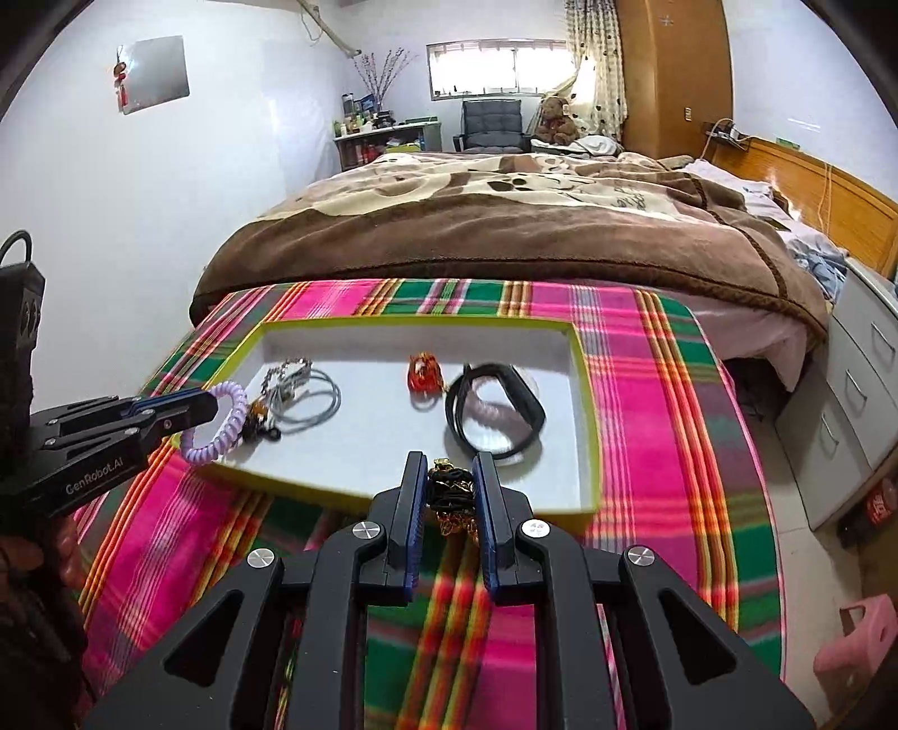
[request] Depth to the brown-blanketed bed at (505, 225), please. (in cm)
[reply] I'd estimate 66.8 cm.
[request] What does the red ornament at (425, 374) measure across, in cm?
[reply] It's about 2.6 cm across.
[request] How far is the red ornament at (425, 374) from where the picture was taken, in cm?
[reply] 24.7 cm, roughly.
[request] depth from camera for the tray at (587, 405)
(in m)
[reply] About 0.195 m from the camera.
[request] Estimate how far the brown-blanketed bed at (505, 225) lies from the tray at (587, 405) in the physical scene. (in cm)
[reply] 58.1 cm or so.
